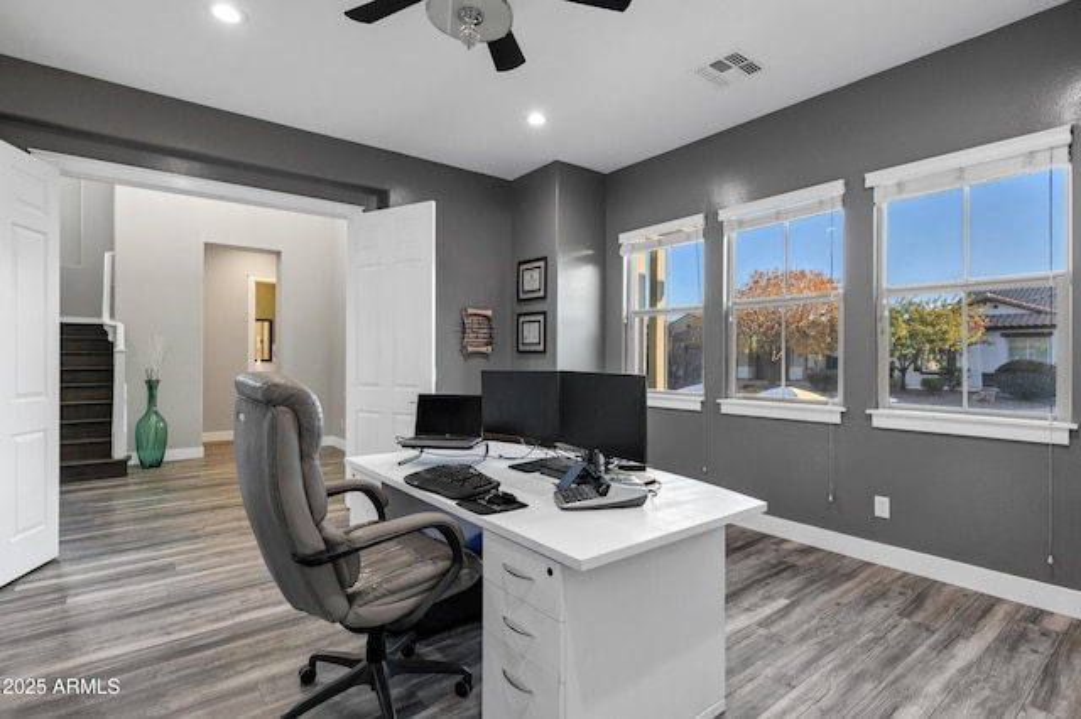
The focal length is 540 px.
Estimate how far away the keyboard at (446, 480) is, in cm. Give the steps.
Edge pixels: (404, 482), (499, 482)
Physical size ~ 36.7 cm
Size in the image = 499 - 404 = 95 px
Distance = focal length * physical size / size in the image = 540 * 36.7 / 95 = 208.6 cm
